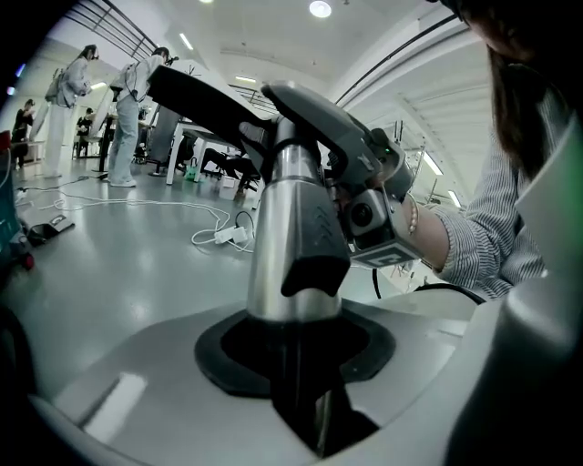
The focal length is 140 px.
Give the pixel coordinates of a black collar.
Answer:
(219,359)

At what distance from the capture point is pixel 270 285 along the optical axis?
5.4 cm

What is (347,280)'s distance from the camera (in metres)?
0.860

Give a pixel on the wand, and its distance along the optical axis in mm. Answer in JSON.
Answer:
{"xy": [290, 201], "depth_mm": 62}

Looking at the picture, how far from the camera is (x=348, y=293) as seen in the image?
28.92 inches
